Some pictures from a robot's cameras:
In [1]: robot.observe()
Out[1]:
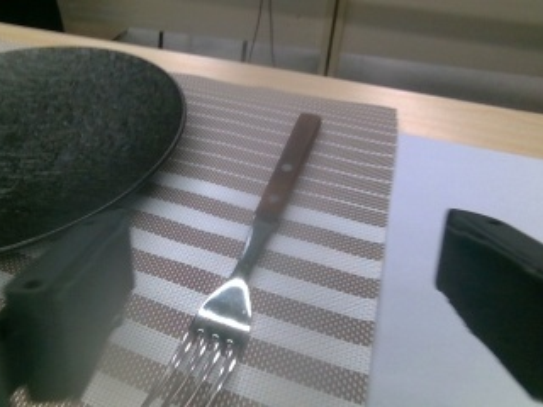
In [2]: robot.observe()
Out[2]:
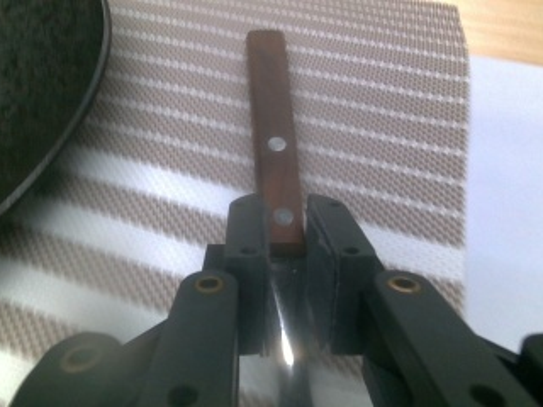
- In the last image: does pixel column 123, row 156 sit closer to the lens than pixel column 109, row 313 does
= No
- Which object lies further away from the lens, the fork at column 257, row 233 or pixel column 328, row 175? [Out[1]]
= pixel column 328, row 175
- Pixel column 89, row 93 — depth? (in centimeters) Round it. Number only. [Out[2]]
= 11
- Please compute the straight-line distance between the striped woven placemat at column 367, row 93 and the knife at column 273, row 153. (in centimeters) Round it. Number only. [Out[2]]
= 6
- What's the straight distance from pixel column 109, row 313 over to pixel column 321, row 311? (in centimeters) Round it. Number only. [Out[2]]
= 6
